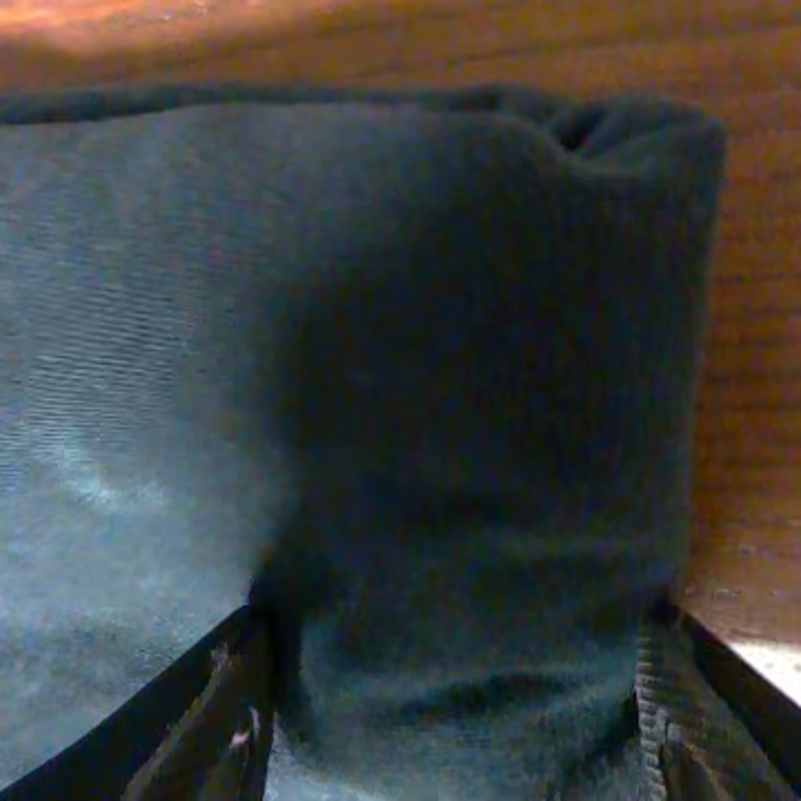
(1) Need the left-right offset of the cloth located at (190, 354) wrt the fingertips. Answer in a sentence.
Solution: The TCP must translate sideways to align with the cloth located at (190, 354), by 3.2 centimeters to the left.
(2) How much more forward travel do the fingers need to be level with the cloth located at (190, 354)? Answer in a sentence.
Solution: The cloth located at (190, 354) lies ahead of the gripper tips, along the gripper axis, by 1.2 centimeters.
